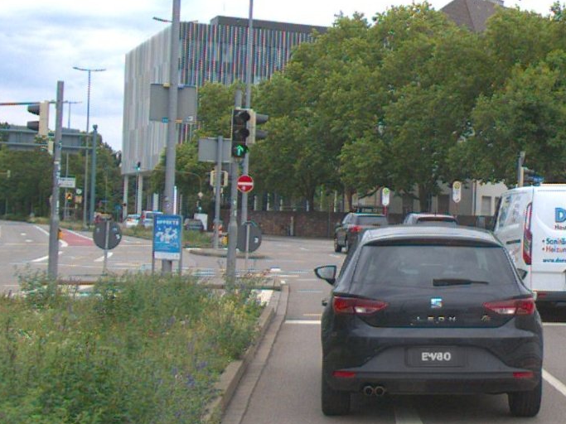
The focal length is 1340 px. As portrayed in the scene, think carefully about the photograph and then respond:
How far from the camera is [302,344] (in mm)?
16633

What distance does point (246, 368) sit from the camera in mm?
13206

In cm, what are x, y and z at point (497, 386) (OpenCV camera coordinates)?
(150, 117, 929)

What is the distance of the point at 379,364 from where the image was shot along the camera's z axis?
30.7 ft

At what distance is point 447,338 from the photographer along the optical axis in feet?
30.6

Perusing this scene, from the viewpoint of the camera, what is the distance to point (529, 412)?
32.0 ft

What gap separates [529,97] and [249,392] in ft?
197

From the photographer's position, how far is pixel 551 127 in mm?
71186

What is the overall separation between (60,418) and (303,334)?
11593 mm

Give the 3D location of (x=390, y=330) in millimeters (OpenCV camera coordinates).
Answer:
(755, 794, 9423)

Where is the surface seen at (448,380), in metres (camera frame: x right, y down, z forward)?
(1.16, 1.13, 9.33)

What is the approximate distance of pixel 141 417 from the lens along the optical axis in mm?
6954

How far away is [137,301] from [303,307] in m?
7.76

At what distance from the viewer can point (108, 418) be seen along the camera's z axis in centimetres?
683

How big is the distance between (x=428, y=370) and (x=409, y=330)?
30 cm

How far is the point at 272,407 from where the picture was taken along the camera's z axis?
442 inches
